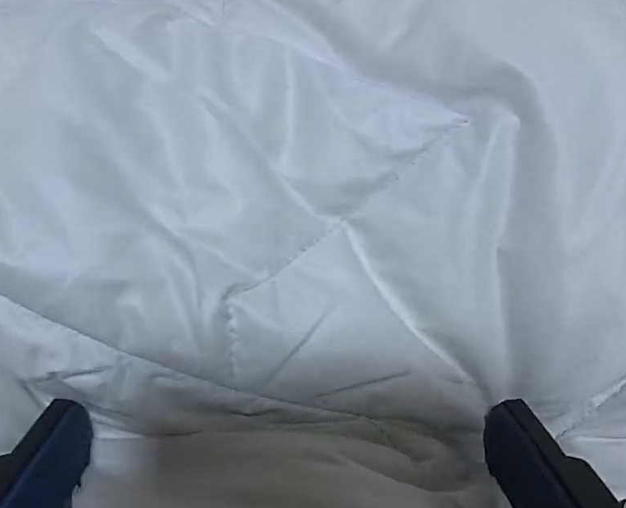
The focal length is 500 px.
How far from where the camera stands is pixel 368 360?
117mm

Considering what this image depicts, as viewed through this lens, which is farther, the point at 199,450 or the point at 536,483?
the point at 199,450

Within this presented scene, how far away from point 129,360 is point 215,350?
0.021m

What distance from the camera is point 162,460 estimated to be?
0.109 meters

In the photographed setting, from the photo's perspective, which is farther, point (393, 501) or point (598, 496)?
point (393, 501)

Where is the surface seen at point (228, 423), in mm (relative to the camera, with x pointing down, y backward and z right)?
(41, -116, -20)

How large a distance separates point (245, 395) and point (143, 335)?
0.092 ft

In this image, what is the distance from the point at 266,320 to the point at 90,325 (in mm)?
43

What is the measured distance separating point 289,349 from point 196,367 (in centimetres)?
2.3

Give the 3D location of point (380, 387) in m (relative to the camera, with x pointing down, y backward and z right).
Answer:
(0.032, -0.117, 0.016)

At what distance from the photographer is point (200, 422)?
11.6 cm

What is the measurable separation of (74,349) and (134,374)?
0.016 m

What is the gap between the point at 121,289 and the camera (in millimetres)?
112

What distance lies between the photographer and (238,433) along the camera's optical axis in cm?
11.7

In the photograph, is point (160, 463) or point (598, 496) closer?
point (598, 496)

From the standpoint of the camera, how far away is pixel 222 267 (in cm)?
11.7

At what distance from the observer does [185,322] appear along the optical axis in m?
0.113

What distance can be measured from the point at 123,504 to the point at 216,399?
0.112ft

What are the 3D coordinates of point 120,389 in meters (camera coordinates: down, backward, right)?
(0.033, -0.113, -0.047)

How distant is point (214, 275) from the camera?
11.6 centimetres

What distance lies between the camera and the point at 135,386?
11.3 cm
